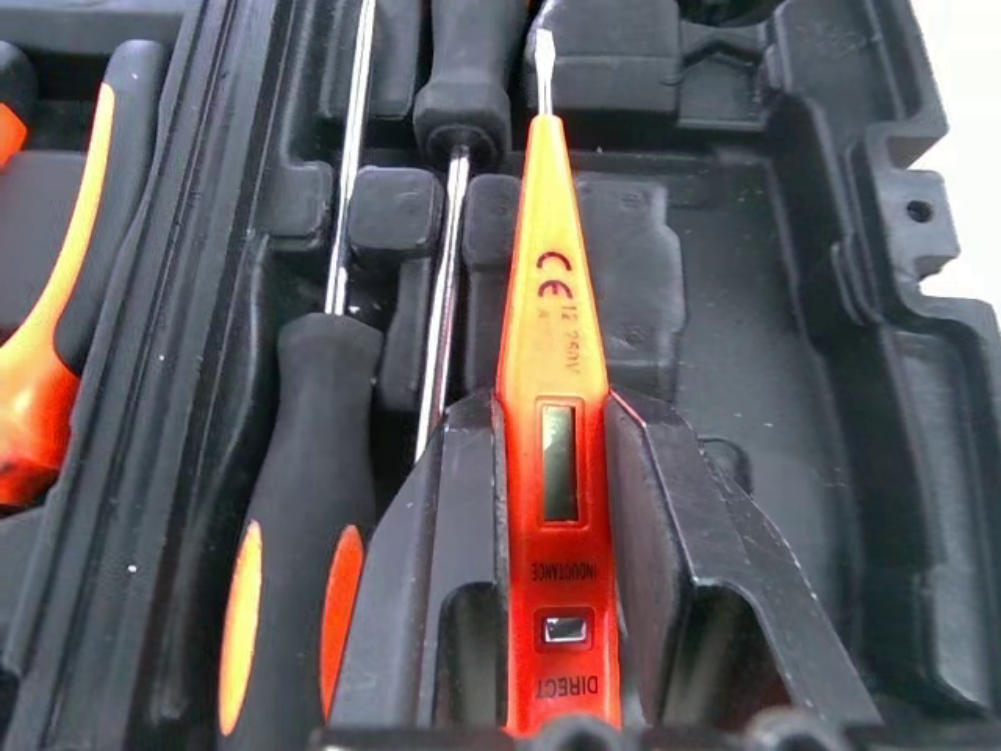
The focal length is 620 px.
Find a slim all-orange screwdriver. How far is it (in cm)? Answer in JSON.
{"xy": [557, 423], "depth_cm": 9.1}
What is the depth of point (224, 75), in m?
0.129
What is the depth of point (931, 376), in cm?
11.1
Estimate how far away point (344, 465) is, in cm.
10.6
